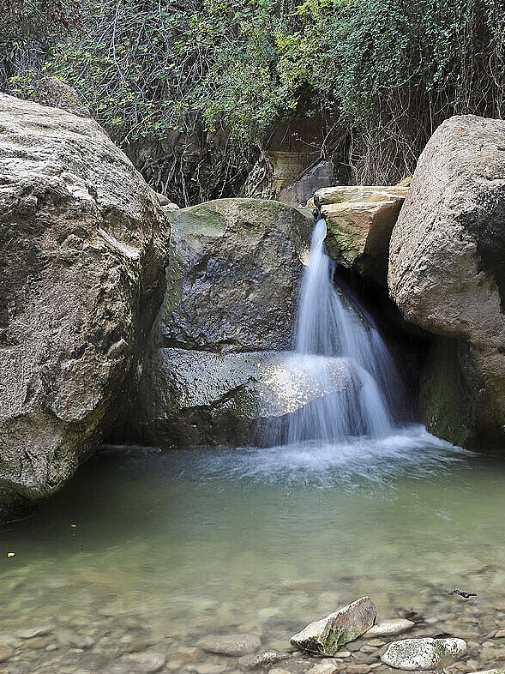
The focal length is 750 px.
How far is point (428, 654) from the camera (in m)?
2.34
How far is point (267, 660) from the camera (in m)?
2.35
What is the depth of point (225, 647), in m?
2.44
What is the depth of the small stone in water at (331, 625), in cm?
244.3
